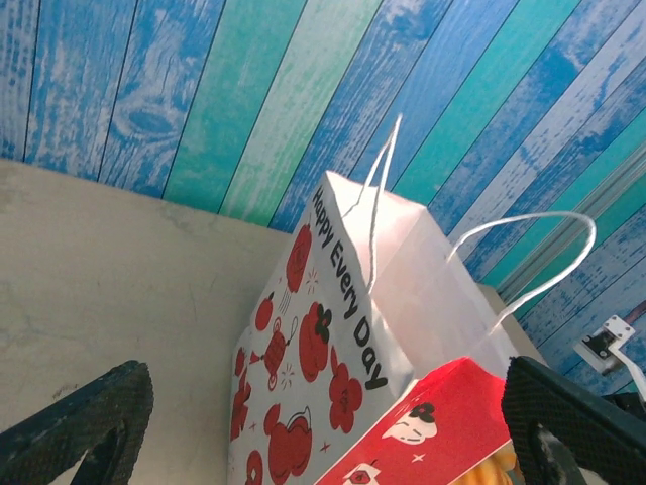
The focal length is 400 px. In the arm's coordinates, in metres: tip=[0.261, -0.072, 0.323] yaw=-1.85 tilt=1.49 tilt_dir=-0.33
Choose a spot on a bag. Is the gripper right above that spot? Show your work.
Bag: at (350, 325)
Spot straight below the gripper: below the image
Gap right in the image ≈ 0.055 m
Gap up in the image ≈ 0.113 m
Image right, in the arm's axes = (cos(yaw), sin(yaw)) = (cos(-1.85), sin(-1.85)) = (-0.276, -0.961)
Image up, in the arm's axes = (-sin(yaw), cos(yaw)) = (0.961, -0.276)
Move = gap right × image right + gap up × image up = 0.055 × (-0.276, -0.961) + 0.113 × (0.961, -0.276) = (0.093, -0.084) m
Target = tip + move = (0.261, -0.072) + (0.093, -0.084) = (0.354, -0.156) m
Distance to move = √(0.093² + (-0.084)²) = 0.125 m
Lined up (within 0.02 m)? 0.125 ≥ 0.02, so no
